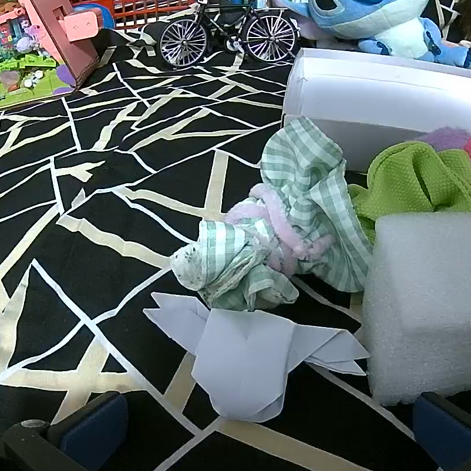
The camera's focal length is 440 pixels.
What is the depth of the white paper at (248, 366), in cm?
14.8
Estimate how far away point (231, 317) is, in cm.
14.3
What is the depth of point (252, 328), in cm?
14.0
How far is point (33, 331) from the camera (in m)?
0.18
